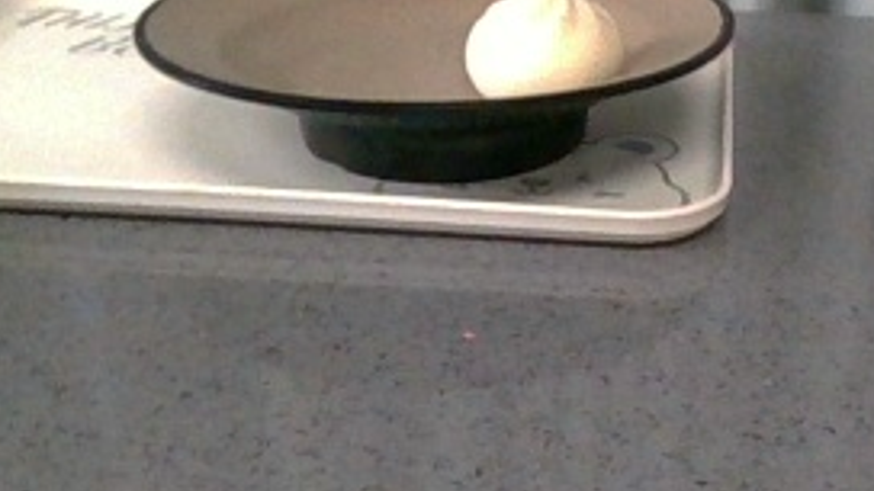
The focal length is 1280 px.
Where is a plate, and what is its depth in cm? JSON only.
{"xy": [342, 36], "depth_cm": 54.1}
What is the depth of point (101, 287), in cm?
40.4
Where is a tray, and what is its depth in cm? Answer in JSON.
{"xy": [8, 101], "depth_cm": 55.1}
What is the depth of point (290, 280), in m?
0.41
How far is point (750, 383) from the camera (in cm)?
35.8
